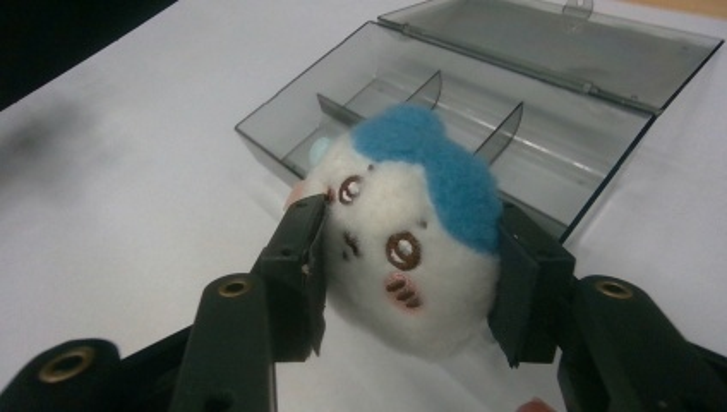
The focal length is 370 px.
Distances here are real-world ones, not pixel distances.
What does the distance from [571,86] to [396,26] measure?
4.71 inches

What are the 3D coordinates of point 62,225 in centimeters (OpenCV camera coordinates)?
(-22.5, 1.5, 27.7)

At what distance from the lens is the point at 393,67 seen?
0.934 feet

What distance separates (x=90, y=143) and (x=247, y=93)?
151mm

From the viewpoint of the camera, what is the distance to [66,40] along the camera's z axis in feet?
1.530

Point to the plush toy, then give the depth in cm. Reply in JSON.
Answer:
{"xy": [403, 246], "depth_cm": 7.8}

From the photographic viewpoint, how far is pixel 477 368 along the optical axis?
0.539 ft

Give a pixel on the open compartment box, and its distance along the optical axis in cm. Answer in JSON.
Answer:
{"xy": [549, 155], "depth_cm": 21.6}

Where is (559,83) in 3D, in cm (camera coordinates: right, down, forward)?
(10.1, -6.2, 18.9)

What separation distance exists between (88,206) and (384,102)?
239mm

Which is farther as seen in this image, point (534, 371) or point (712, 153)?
point (712, 153)

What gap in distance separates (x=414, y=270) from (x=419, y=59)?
0.695ft

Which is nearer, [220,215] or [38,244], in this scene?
[220,215]

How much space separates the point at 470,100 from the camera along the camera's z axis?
0.254m

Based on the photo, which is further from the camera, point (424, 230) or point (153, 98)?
point (153, 98)

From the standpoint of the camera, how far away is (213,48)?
376 mm

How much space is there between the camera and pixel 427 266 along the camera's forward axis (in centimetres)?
7.7

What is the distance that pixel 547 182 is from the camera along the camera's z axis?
20.6 cm

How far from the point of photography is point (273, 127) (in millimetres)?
242
